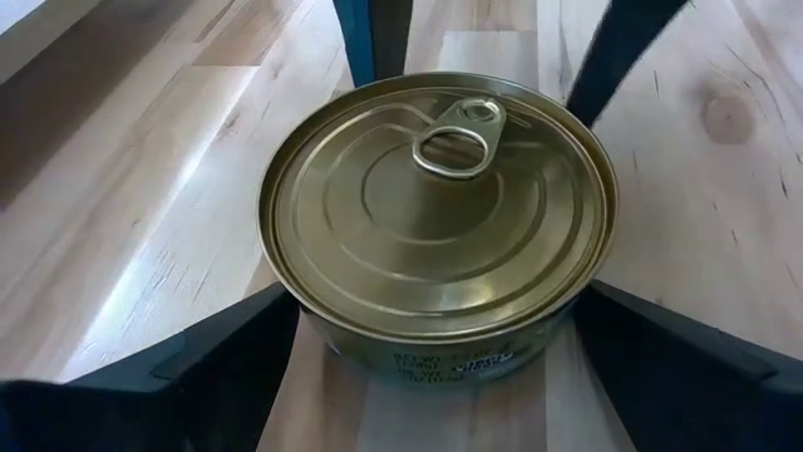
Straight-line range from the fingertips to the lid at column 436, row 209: 2.9 centimetres.
